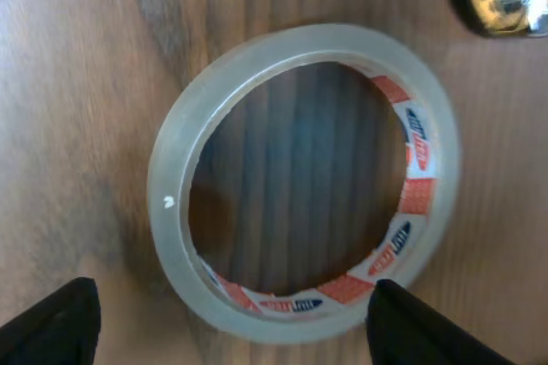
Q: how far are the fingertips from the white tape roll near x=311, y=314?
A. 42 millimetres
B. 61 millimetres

A

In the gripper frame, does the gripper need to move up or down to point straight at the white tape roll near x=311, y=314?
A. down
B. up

A

